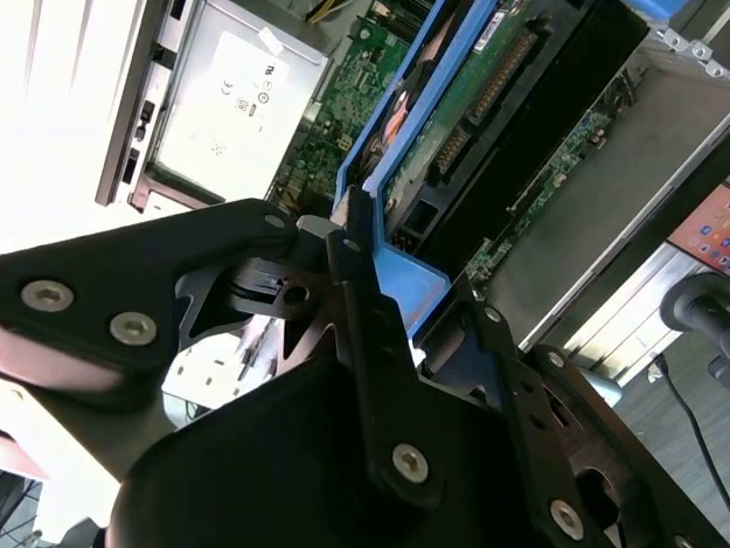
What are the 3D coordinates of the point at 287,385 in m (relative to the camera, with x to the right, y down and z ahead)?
(-0.013, 0.018, 0.075)

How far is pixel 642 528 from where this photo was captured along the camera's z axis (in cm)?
8.3

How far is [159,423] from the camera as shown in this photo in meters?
0.069

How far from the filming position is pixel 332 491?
0.063 meters

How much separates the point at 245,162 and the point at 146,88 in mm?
73

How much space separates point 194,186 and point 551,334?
0.290 m

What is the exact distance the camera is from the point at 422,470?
0.212 ft

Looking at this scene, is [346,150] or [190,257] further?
[346,150]

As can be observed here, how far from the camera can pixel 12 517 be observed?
6.650ft

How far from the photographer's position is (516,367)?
10.1 cm

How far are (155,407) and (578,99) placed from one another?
0.117 meters

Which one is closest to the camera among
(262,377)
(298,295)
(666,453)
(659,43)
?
(298,295)

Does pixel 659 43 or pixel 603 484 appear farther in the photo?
pixel 659 43

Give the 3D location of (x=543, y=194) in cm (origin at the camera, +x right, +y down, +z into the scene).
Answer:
(18.1, -8.0, 46.6)

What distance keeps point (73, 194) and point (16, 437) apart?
0.509 metres

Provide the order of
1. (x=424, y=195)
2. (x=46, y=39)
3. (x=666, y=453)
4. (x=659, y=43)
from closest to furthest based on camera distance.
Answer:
1. (x=424, y=195)
2. (x=659, y=43)
3. (x=46, y=39)
4. (x=666, y=453)

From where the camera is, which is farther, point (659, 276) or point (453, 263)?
point (659, 276)

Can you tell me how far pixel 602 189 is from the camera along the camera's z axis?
387 millimetres

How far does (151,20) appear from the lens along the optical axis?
0.255 m

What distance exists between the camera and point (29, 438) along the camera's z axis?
6.7cm

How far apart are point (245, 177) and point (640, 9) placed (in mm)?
256

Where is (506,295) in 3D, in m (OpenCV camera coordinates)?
(0.140, 0.021, 0.457)
